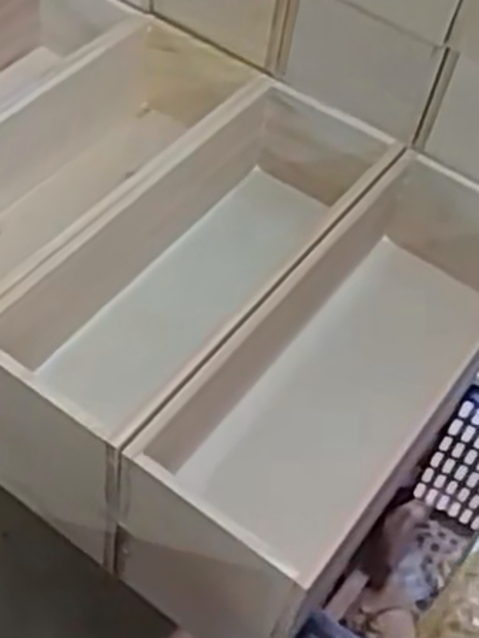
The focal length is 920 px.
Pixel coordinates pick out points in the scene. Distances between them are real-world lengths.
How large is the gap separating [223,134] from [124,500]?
0.31m

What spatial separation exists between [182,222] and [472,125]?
0.750 ft

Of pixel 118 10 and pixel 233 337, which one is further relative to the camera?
pixel 118 10

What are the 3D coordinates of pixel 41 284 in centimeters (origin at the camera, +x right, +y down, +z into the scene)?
(-13.0, -2.2, 59.4)

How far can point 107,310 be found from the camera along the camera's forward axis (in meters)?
0.71

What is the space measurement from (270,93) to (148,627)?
2.181 ft

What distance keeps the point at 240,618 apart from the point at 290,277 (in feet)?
0.72

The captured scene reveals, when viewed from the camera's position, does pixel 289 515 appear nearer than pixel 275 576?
No

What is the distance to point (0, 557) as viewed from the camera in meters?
1.06

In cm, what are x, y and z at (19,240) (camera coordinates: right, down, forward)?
(-18.2, -6.5, 74.5)

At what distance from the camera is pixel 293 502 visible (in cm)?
64.8

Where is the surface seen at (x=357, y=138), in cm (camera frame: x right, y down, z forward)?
(9.1, -14.1, 72.2)

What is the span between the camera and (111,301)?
0.71 meters

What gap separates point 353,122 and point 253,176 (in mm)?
113

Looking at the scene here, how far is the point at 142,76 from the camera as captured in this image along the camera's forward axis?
0.80 m

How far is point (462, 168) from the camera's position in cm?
68.8

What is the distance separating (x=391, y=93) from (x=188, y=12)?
17.9cm

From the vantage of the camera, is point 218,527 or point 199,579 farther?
point 199,579

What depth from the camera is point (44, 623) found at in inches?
41.02

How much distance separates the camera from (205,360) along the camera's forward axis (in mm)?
562

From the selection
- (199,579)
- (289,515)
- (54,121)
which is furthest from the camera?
(54,121)

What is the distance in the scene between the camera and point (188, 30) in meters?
0.75

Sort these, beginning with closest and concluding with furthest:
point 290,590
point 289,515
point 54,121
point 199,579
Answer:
point 290,590, point 199,579, point 289,515, point 54,121
